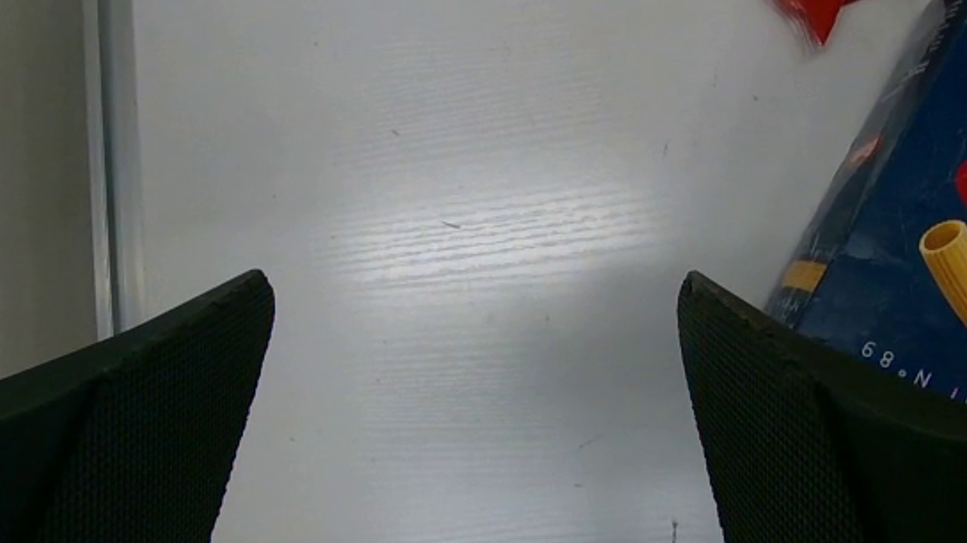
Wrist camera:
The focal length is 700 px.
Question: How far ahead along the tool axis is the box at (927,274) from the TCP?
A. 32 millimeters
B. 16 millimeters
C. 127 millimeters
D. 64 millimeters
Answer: D. 64 millimeters

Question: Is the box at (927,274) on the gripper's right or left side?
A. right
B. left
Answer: A. right

